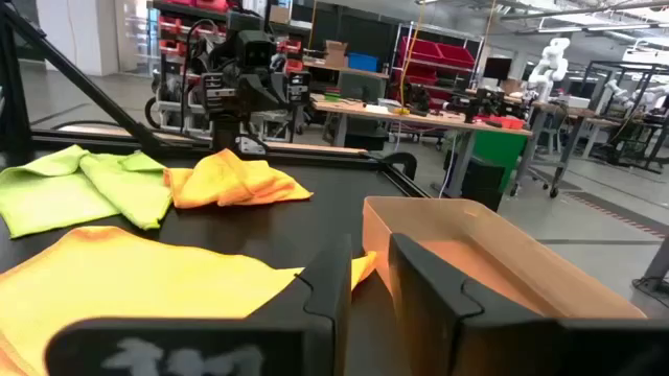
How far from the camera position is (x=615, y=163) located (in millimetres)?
4764

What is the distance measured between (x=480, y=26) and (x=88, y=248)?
5.300m

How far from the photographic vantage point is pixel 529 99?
292.3 cm

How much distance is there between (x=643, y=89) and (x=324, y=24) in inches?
154.78

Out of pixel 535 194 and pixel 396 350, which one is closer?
pixel 396 350

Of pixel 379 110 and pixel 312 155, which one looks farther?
pixel 379 110

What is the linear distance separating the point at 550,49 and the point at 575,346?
3737 millimetres

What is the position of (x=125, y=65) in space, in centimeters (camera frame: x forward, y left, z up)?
(477.0, 298.8, 177.1)

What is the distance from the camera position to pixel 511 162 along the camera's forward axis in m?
2.843

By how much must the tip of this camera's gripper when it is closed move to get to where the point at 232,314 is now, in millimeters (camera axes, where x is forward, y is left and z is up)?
(185, 101, -91)

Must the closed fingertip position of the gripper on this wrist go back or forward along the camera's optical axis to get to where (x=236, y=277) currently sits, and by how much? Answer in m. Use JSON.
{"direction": "forward", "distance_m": 0.231}

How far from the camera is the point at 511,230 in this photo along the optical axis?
1.424 feet

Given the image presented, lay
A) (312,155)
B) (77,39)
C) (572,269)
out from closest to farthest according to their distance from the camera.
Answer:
(572,269) → (312,155) → (77,39)

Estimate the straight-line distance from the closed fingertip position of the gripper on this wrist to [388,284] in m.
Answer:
0.283

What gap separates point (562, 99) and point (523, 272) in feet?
11.616

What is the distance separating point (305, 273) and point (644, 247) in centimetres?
353.7

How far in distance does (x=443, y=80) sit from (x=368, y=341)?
4.130 metres

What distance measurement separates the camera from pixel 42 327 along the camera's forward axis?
0.252 m

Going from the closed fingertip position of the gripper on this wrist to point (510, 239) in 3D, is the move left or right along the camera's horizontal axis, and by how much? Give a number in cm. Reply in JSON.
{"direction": "right", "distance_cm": 21.4}

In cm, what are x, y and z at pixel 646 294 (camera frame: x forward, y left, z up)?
(198.3, -183.2, -61.6)

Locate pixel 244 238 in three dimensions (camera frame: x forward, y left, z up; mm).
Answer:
(435, 118, -63)

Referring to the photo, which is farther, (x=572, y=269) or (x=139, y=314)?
(x=572, y=269)

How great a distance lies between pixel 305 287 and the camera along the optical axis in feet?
0.225

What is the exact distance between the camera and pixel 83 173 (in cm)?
51.8

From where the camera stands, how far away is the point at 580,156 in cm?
527.7

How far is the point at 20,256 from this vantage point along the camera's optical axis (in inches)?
13.24

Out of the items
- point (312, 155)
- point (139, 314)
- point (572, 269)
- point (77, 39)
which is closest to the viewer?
point (139, 314)
